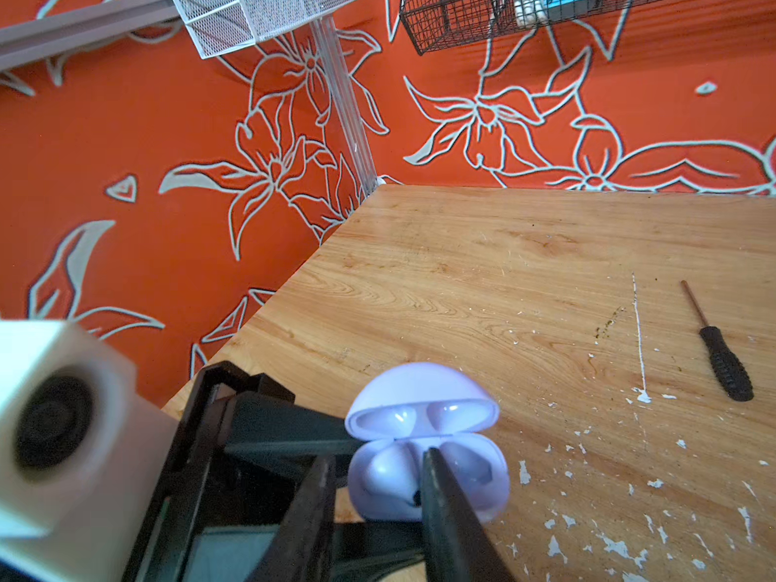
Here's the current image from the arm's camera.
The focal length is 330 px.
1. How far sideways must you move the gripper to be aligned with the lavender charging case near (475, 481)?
right 1.2 inches
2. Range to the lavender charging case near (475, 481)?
3.9 inches
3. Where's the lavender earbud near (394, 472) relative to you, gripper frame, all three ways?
right 0.2 inches, down 0.1 inches and back 0.0 inches
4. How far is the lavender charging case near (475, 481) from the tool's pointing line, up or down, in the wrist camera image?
down 0.3 inches
